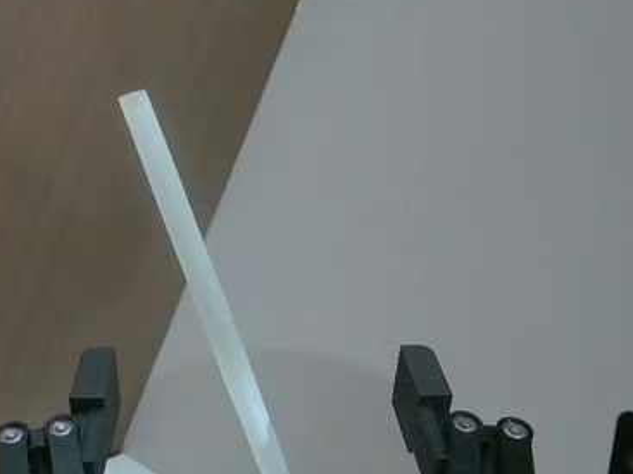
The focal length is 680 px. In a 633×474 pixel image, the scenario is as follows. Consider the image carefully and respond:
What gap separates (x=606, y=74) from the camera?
2.317ft

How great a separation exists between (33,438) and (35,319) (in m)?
0.464

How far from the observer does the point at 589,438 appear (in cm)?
69.8

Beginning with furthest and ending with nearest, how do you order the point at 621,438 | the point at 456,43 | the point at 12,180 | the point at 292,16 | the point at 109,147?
the point at 292,16
the point at 456,43
the point at 109,147
the point at 12,180
the point at 621,438

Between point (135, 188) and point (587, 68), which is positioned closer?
point (135, 188)

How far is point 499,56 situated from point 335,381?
1.296 ft

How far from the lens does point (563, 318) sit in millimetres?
711

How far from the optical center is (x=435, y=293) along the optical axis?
750 millimetres

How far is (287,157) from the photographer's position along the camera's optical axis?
80.4 centimetres

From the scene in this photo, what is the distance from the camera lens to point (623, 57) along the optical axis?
2.302 ft

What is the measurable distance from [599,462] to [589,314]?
5.65 inches

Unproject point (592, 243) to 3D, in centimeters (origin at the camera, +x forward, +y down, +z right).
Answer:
(70.5, 0.7, 27.0)

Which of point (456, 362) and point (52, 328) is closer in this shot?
point (52, 328)

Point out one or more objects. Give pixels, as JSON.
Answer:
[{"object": "straw", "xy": [204, 288]}]

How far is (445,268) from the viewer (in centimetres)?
74.8

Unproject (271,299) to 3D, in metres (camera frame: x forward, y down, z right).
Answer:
(0.803, 0.073, -0.054)

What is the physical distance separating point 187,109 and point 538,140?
361 mm

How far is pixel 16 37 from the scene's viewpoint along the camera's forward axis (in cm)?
43.9
